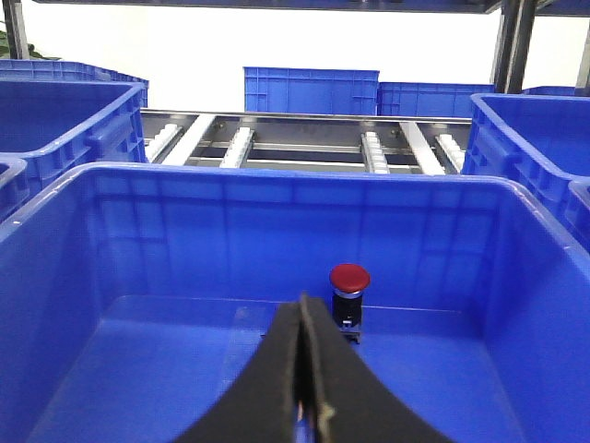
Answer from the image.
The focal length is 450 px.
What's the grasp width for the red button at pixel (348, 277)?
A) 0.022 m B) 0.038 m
B) 0.038 m
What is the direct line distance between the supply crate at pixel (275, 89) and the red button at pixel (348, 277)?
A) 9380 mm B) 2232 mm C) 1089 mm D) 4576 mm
C) 1089 mm
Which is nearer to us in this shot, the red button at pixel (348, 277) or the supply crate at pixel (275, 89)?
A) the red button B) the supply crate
A) the red button
